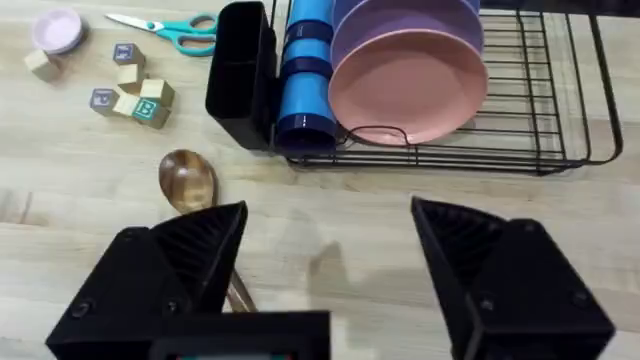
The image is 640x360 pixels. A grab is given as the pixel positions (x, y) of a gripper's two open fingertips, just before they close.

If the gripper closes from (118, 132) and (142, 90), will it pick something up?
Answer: No

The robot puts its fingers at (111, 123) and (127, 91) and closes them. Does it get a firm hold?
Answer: No

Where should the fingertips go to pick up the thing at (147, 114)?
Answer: [[153, 131], [173, 85]]

